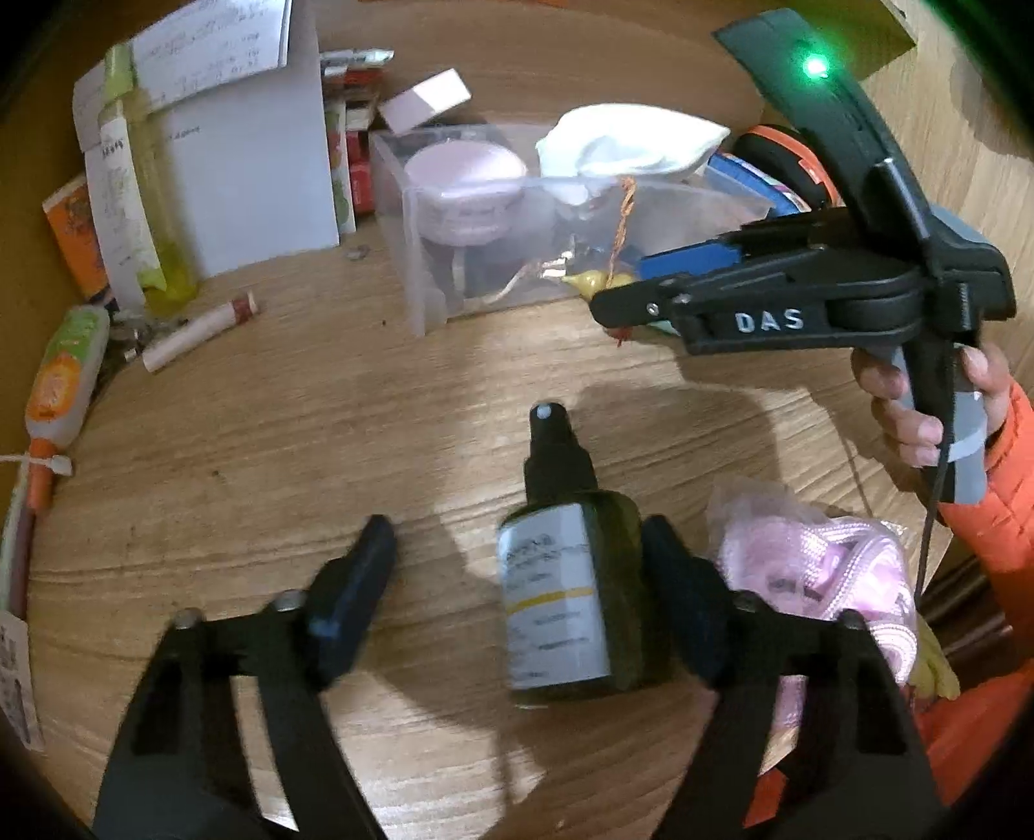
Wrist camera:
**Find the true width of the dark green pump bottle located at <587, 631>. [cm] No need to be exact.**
4cm

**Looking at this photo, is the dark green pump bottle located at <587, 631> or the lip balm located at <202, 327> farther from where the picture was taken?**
the lip balm

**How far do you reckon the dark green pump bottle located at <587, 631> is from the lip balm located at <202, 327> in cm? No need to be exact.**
24cm

